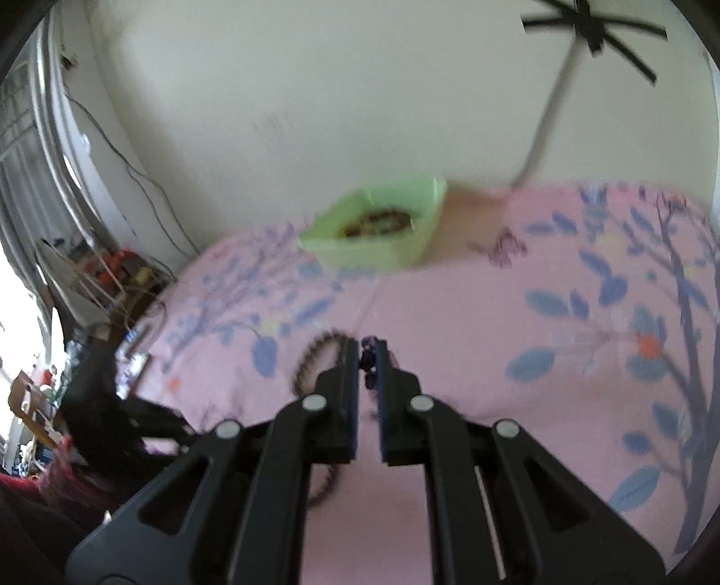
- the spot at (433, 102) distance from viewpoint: 30 cm
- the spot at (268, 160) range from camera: 47 cm
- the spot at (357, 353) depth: 11 cm
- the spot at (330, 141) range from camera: 40 cm
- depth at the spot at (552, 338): 18 cm
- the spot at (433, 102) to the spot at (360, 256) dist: 23 cm
